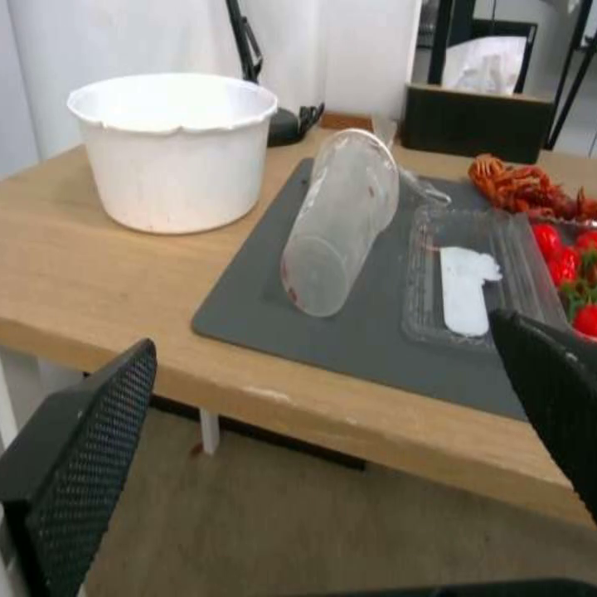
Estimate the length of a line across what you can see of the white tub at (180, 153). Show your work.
True size ≈ 17.9 cm
Edge pixels: (88, 153), (264, 153)
Size in the image = 264 − 88 = 176 px
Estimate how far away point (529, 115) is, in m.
0.65
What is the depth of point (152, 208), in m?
0.41
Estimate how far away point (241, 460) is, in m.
1.20
